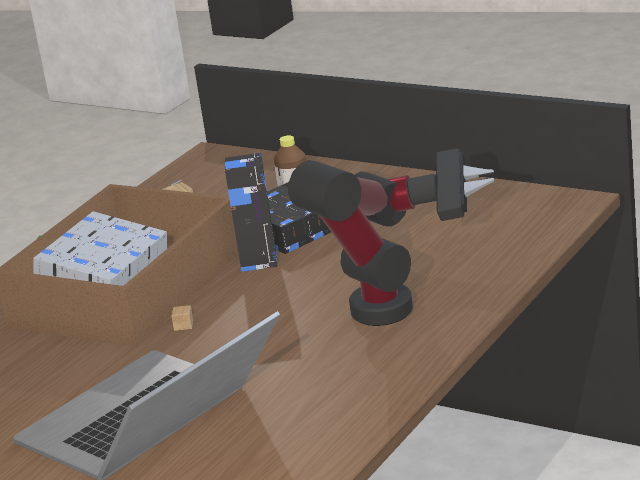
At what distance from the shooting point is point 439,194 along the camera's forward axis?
3.270 metres

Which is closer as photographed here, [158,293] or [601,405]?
[158,293]

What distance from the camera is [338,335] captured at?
310.7 centimetres

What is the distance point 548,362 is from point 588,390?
4.21 inches

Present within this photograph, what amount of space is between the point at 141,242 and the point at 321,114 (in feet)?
2.264

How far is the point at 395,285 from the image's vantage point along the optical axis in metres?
3.103

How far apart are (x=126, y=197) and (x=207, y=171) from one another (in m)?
0.361

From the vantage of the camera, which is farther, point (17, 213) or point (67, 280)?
point (17, 213)

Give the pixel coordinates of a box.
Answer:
(101, 250)

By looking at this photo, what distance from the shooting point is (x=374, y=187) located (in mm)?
3207

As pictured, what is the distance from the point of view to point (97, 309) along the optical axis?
3.167 m

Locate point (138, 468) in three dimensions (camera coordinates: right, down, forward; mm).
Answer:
(-295, 371, 2793)

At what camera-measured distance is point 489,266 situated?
3275mm

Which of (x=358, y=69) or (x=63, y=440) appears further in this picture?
(x=358, y=69)

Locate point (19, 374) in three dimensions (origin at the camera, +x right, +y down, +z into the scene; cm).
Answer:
(-54.7, 24.5, 312.6)

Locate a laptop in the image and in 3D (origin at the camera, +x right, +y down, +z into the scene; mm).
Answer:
[149,418], at (-270, 282, 2718)

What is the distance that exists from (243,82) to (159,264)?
83.6 cm

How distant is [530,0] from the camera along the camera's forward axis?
6.442m

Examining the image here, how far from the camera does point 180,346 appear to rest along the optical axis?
123.80 inches
